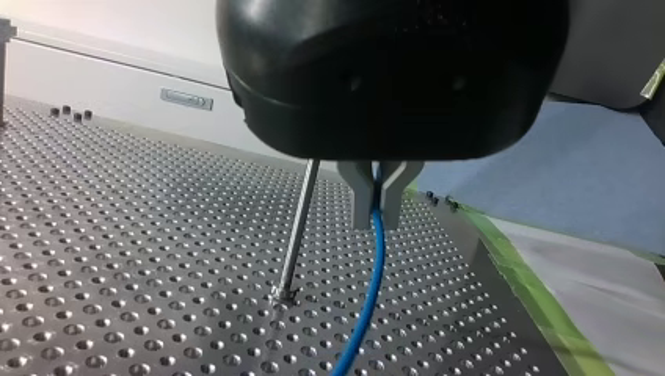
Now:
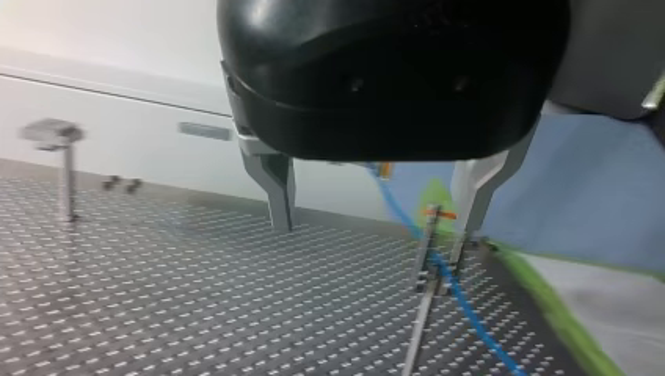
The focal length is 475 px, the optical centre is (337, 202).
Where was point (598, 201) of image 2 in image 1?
[583, 183]
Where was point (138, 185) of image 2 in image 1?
[90, 116]
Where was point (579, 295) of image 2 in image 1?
[539, 249]
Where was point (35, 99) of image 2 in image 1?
[21, 58]
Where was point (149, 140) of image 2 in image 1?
[131, 105]
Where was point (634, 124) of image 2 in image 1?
[628, 114]
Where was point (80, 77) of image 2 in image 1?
[67, 39]
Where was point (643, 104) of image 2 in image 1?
[642, 93]
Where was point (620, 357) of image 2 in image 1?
[567, 298]
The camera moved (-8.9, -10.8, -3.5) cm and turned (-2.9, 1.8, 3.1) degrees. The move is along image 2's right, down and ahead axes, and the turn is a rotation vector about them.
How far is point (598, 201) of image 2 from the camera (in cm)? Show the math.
Match in image 1: (583, 183)
Lens distortion: small
With the camera's turn undone = (583, 183) rotated by (2.9, -1.8, -3.1) degrees = (563, 147)
Shift in y = 147 - 201 = -54 px
Pixels from centre = 147 - 202 = -55 px
Depth = (focal length * move down - pixels from centre * move ahead) / shift = (475 * (-10.8) - (-55) * (-3.5)) / (-54) = (-5130 - 192.5) / (-54) = -5322.5 / (-54) = 98.6 cm
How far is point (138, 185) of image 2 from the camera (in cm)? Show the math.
Match in image 1: (90, 116)
Lens distortion: small
With the camera's turn undone = (90, 116) rotated by (2.9, -1.8, -3.1) degrees = (63, 104)
Shift in y = 104 - 185 = -81 px
Pixels from centre = 104 - 202 = -98 px
Depth = (focal length * move down - pixels from centre * move ahead) / shift = (475 * (-10.8) - (-98) * (-3.5)) / (-81) = (-5130 - 343) / (-81) = -5473 / (-81) = 67.6 cm
